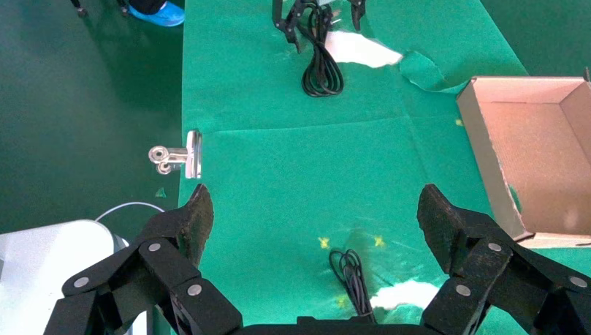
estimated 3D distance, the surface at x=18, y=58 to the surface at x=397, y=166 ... 1.74 meters
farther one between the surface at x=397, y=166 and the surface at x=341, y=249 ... the surface at x=397, y=166
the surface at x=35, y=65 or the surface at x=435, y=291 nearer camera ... the surface at x=435, y=291
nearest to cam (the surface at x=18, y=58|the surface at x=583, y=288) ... the surface at x=583, y=288
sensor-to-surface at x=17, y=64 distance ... 1.38 meters
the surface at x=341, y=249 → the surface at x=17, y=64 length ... 1.71 meters
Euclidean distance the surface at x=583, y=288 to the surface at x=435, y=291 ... 0.32 meters
